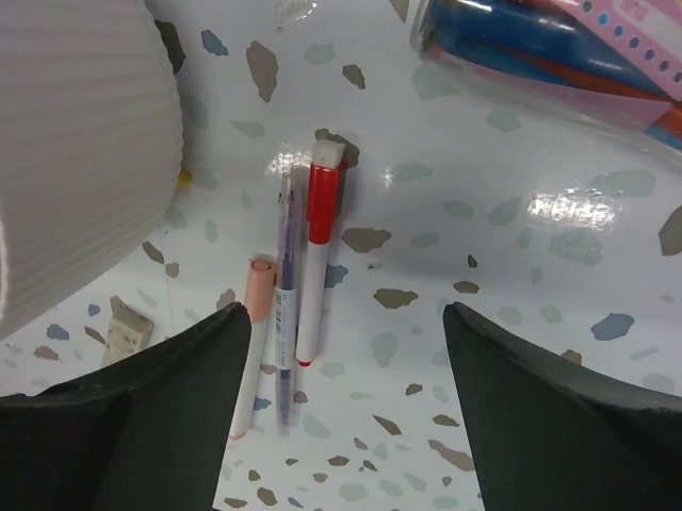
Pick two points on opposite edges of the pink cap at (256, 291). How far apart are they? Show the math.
Actual span ≈ 1.2 cm
Opposite edges: (246, 290), (273, 293)
Span in the image = √((273 − 246)² + (293 − 290)²) = 27 px
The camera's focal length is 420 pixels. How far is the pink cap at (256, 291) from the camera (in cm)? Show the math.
Distance = focal length × actual span ÷ span in the image = 420 × 1.2 ÷ 27 = 18.7 cm
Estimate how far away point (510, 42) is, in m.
0.098
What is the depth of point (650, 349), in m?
0.170
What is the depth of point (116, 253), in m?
0.150
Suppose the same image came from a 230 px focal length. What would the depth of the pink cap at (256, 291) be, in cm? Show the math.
Distance = focal length × actual span ÷ span in the image = 230 × 1.2 ÷ 27 = 10.2 cm
